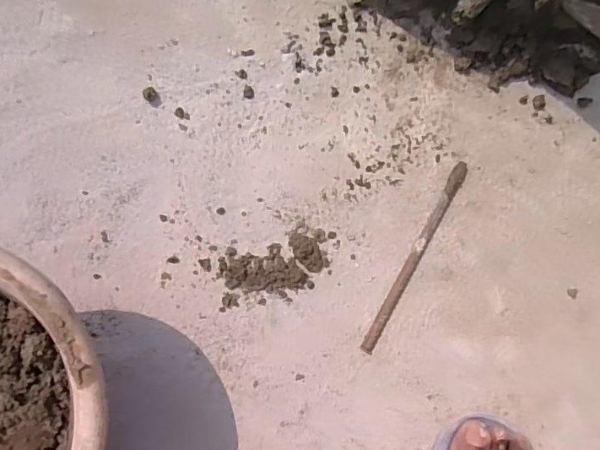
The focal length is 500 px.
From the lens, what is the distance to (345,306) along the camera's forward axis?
463mm

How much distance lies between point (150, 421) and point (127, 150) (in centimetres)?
24.4

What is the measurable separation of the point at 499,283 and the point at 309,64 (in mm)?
279

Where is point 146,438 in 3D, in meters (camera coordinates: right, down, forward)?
(-0.134, 0.187, 0.435)

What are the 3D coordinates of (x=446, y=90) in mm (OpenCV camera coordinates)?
(146, -133, 496)

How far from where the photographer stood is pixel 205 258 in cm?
45.3

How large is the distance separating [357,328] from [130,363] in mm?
206

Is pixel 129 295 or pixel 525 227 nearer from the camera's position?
pixel 129 295

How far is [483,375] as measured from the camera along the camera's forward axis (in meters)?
0.469

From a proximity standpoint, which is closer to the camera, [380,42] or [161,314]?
[161,314]

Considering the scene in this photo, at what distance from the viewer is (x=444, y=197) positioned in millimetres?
475

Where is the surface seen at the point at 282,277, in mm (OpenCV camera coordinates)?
(-16, 48, 454)

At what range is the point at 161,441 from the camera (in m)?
0.436

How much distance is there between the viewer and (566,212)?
493 mm

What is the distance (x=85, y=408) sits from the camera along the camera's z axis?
0.289 m

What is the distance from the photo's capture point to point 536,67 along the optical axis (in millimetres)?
491

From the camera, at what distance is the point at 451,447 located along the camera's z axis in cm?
44.0

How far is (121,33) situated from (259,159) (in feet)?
0.582

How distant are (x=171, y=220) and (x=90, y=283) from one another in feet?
0.292

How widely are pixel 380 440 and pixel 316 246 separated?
0.603 ft
